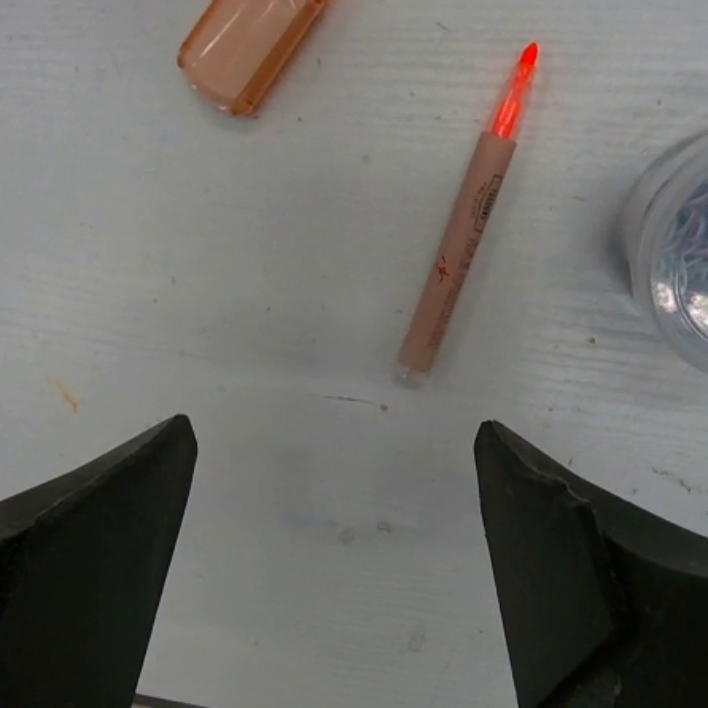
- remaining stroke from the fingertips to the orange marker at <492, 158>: 8.2 cm
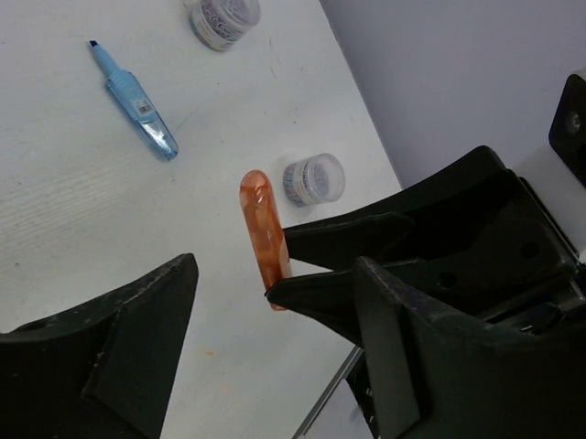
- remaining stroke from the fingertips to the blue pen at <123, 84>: 20.8 cm
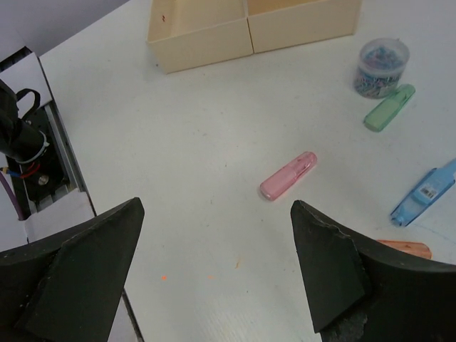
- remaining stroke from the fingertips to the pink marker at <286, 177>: 14.4 cm
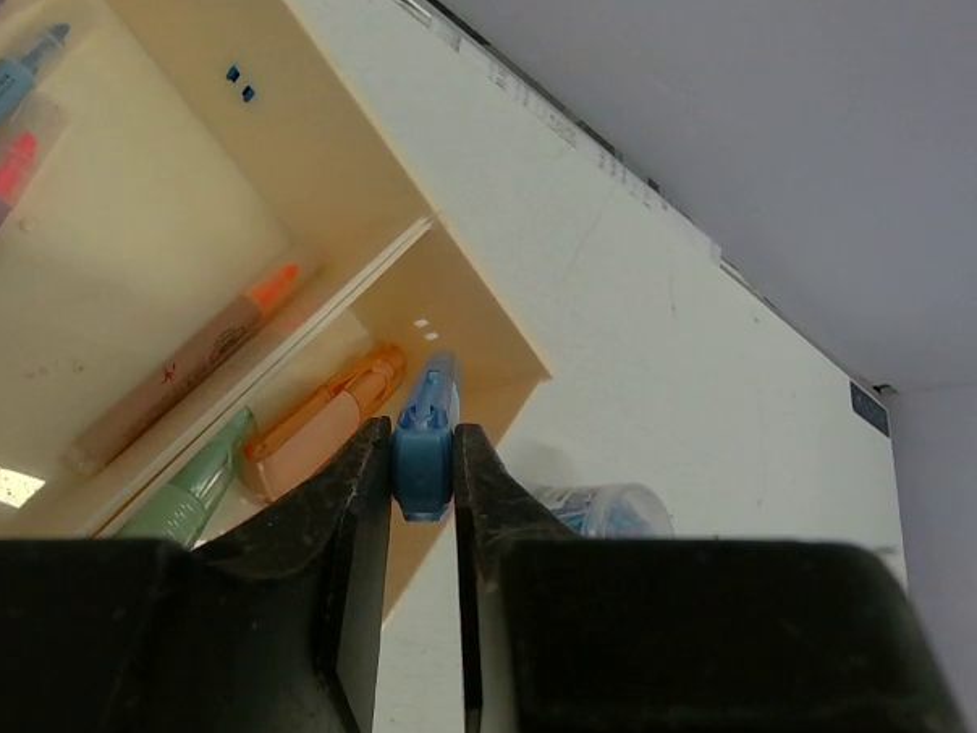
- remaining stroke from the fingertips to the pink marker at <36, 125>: 10.5 cm
